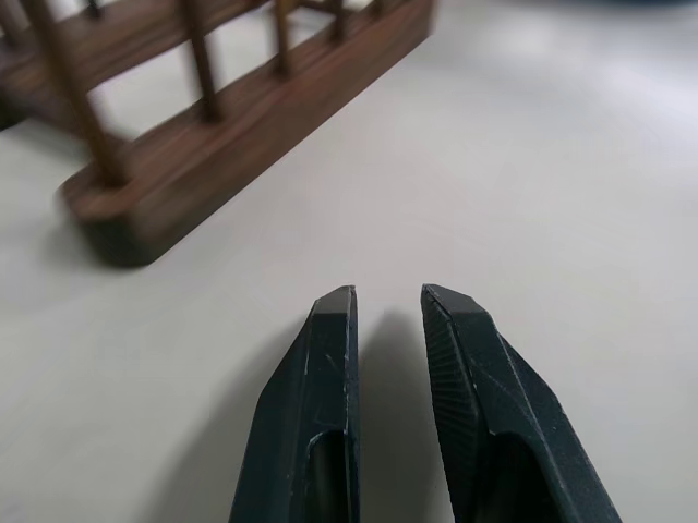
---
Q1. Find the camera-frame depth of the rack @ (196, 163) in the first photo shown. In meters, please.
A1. 0.126 m

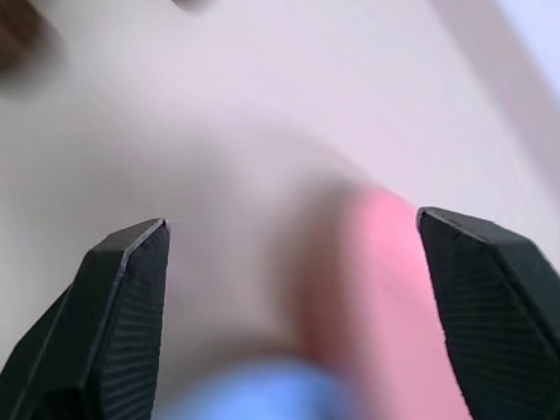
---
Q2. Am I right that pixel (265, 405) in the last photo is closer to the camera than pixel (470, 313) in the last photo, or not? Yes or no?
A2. no

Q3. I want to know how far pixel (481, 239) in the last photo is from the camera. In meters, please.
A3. 0.079 m

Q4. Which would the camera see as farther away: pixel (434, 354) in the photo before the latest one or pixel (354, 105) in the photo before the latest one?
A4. pixel (354, 105) in the photo before the latest one

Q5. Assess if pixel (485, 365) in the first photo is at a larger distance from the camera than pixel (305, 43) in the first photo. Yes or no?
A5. no

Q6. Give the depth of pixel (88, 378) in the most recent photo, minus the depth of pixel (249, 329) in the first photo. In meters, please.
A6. -0.049 m

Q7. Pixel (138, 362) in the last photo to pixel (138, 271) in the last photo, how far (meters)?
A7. 0.014 m

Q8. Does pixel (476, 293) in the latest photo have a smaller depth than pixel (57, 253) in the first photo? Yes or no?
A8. yes

